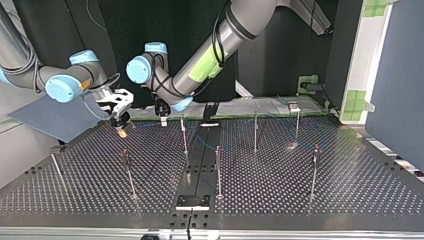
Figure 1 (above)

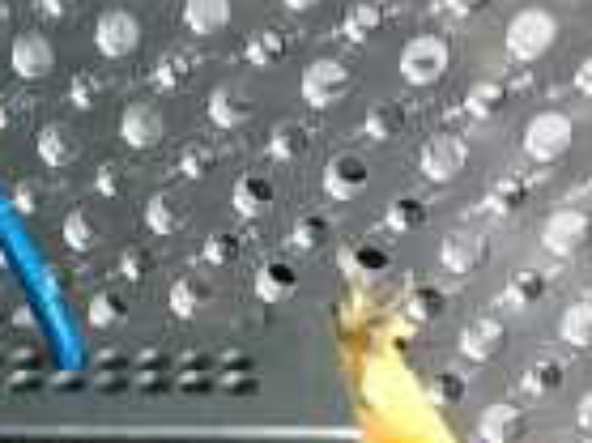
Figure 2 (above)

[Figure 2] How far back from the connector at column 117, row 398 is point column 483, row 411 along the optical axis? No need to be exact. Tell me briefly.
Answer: Point column 483, row 411 is 171 mm farther back.
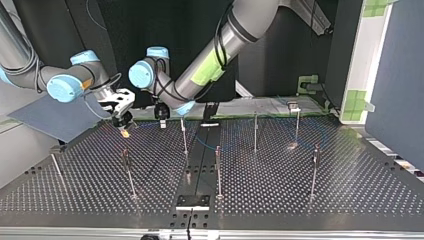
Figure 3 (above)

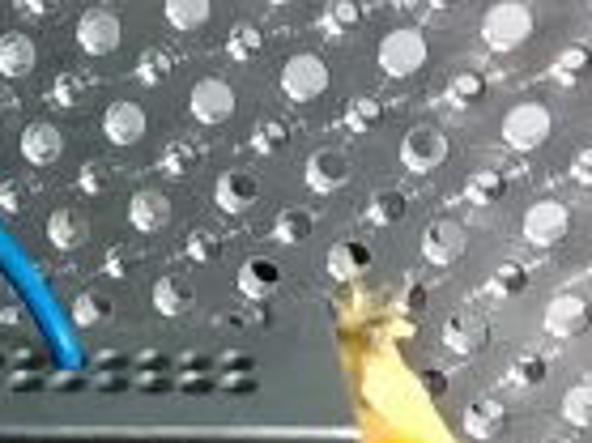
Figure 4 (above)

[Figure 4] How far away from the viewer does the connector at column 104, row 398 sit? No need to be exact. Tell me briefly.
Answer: Roughly 111 mm.
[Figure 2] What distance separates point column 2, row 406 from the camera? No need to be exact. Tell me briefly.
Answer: Its depth is about 110 mm.
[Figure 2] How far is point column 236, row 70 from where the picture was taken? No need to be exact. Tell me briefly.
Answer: That's 267 mm.
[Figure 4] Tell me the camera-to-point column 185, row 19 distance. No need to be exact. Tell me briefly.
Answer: About 268 mm.
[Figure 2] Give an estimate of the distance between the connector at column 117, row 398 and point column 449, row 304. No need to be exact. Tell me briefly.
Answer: Somewhere around 171 mm.
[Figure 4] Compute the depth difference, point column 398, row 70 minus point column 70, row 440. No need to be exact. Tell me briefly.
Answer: That's about 157 mm.
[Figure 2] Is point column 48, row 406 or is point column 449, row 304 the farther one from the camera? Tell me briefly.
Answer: Point column 449, row 304 is the more distant one.
